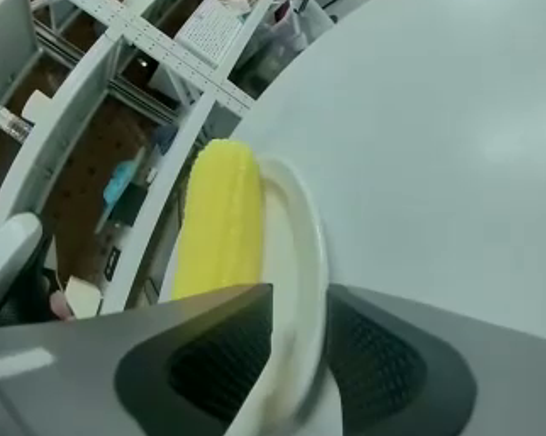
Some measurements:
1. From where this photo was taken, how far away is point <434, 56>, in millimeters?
108 millimeters.
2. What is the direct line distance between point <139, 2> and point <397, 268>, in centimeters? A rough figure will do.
109 centimeters.
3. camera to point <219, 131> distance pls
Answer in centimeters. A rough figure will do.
145 centimeters.
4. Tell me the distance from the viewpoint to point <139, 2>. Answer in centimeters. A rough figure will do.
66 centimeters.
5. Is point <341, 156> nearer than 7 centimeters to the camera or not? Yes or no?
No.
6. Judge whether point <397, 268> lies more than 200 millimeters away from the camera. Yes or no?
No.
